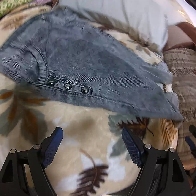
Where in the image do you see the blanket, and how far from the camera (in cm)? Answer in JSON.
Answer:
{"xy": [85, 132], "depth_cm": 18.8}

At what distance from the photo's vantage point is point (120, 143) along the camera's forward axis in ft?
0.685

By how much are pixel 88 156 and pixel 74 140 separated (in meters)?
0.045

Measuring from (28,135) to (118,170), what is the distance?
9.03 inches

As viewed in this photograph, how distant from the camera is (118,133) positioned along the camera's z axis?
216mm

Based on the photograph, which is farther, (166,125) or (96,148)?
(166,125)

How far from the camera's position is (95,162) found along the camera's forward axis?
6.75 inches

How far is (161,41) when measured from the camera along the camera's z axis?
41.9 cm

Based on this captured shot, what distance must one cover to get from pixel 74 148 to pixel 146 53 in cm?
56.2

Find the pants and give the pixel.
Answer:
(85, 63)

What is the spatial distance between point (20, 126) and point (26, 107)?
4.3 centimetres

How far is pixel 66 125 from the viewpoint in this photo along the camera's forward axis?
17.8 cm

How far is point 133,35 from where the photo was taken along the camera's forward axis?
387 millimetres

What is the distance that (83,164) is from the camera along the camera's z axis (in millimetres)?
161

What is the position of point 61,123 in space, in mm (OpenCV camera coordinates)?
(-73, 52, 175)

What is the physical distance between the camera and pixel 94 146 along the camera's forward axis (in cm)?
18.5

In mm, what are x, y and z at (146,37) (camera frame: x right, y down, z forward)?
(270, -336, 385)

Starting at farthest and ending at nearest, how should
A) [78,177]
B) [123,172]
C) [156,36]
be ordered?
1. [156,36]
2. [123,172]
3. [78,177]

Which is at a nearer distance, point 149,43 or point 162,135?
point 162,135
